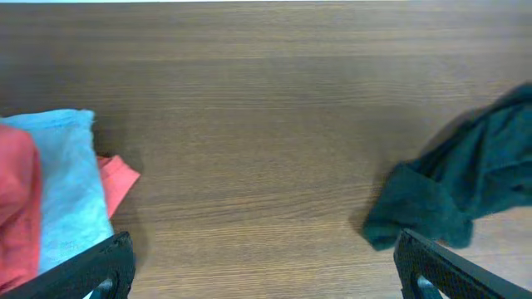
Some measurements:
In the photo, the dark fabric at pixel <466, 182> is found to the right of the gripper.
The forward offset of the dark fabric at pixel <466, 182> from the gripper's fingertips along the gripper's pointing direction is 23.8 centimetres.
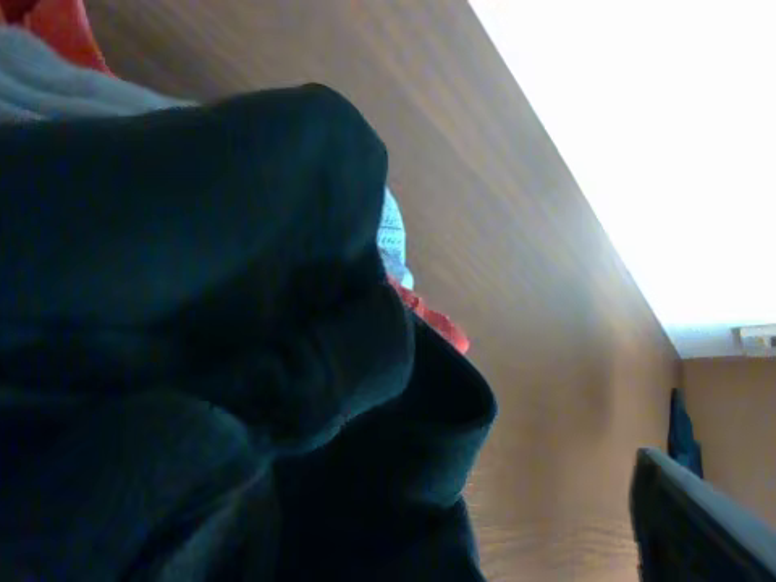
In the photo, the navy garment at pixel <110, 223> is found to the left of the gripper.
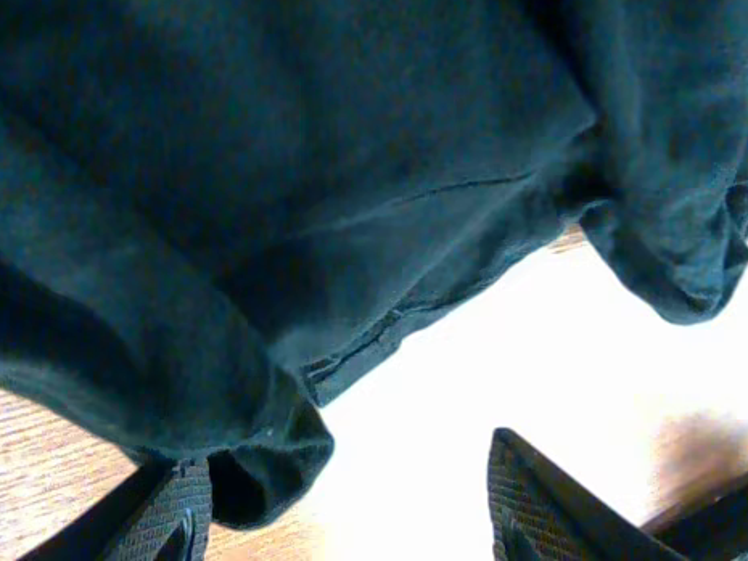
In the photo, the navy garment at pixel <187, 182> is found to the left of the gripper.
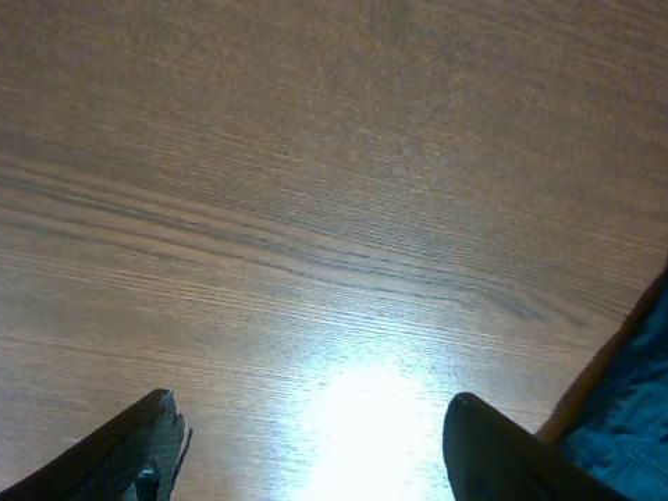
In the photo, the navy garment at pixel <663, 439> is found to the right of the gripper.
